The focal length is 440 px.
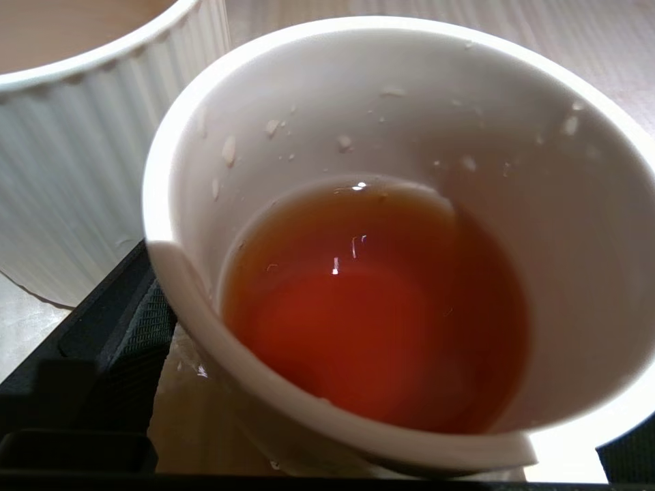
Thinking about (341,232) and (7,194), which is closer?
(7,194)

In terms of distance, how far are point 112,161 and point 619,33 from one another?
35.4 centimetres

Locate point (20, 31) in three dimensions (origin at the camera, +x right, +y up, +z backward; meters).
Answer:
(-0.097, 0.068, -0.139)

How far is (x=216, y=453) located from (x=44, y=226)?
0.287ft

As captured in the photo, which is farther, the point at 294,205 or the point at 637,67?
the point at 637,67

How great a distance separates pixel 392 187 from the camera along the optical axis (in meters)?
0.13

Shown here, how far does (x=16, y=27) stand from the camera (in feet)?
0.46

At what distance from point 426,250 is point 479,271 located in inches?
0.63

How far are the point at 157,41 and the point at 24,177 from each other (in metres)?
0.04

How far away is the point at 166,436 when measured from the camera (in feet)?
0.48

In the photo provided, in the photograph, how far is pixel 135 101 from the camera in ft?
0.32

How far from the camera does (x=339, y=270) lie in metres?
0.13

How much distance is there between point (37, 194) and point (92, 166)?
16mm

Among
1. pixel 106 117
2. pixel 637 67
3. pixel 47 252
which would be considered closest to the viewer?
pixel 106 117

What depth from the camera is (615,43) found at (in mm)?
304

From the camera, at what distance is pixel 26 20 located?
140 millimetres

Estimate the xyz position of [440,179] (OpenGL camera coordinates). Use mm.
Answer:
(32, 19, -126)

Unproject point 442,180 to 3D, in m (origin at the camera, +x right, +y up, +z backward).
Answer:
(0.032, 0.018, -0.125)

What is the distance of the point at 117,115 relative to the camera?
0.10 metres

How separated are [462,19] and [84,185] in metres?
0.27

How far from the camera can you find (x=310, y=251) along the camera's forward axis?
13.2 cm

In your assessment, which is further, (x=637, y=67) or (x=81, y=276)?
(x=637, y=67)

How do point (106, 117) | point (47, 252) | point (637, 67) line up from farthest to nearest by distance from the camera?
1. point (637, 67)
2. point (47, 252)
3. point (106, 117)
